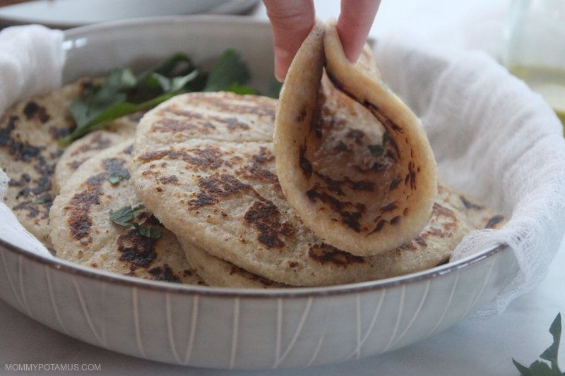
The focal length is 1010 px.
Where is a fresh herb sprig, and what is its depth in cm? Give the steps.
Location: (152, 90)
Endpoints: (70, 113), (244, 63)
Span in the image = √((244 − 70)² + (113 − 63)²) = 181 px
Physical span ≈ 10.0 cm
Depth = focal length × physical span ÷ span in the image = 1010 × 10.0 ÷ 181 = 55.8 cm
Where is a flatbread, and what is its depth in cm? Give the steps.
Location: (260, 211)
Endpoints: (133, 161), (426, 268)
Span in the image = √((426 − 133)² + (268 − 161)²) = 312 px
Physical span ≈ 12.3 cm
Depth = focal length × physical span ÷ span in the image = 1010 × 12.3 ÷ 312 = 39.8 cm
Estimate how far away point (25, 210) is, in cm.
44.7
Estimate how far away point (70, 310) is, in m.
0.357
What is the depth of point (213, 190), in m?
0.404
